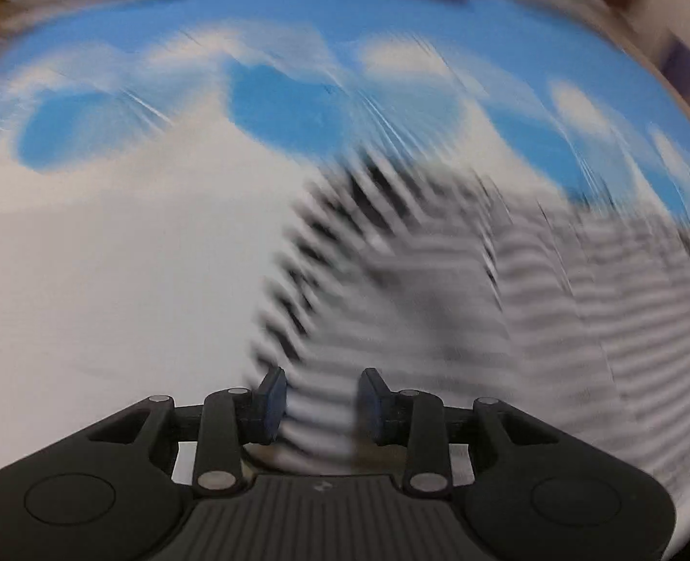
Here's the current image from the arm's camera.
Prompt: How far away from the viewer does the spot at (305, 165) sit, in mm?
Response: 292 millimeters

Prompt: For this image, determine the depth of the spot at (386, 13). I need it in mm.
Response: 498 millimeters

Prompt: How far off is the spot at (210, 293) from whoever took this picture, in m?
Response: 0.229 meters

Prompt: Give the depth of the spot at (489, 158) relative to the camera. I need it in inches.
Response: 13.1 inches

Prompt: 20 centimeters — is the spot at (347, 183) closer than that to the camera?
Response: no

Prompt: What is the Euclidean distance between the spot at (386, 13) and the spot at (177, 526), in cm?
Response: 68.5 centimeters

